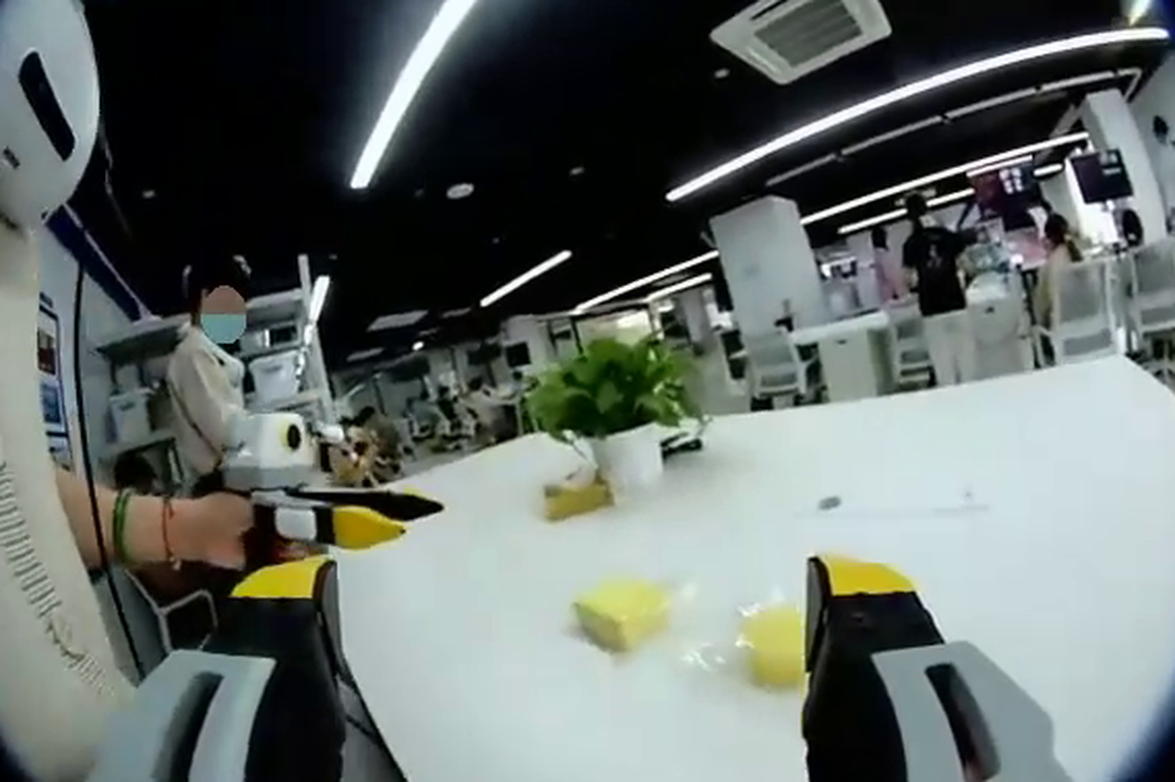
Operator: Suppose the image is mirrored top-to-bottom; is the green plant then positioned higher in it than the yellow silicone block at 621,609? Return JSON.
Robot: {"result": "no"}
Operator: First claim: the yellow silicone block at 621,609 is not nearer the camera than the green plant. Second claim: the green plant is not nearer the camera than the yellow silicone block at 621,609. Which is accurate, the first claim or the second claim? Return JSON.
Robot: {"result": "the second claim"}
